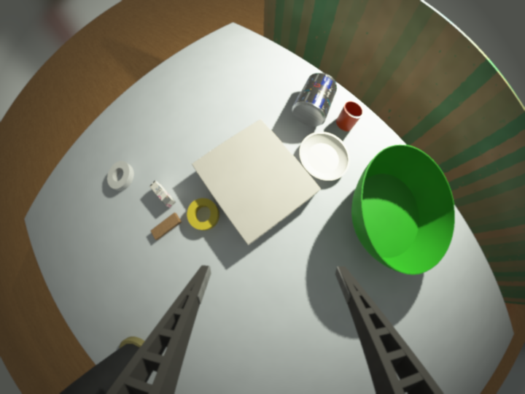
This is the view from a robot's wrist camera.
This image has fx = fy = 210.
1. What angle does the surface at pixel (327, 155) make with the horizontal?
~0°
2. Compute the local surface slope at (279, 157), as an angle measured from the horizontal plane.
~0°
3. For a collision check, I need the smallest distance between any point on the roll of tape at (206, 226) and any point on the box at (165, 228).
~0.7 inches
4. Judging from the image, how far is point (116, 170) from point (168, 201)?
~6.7 inches
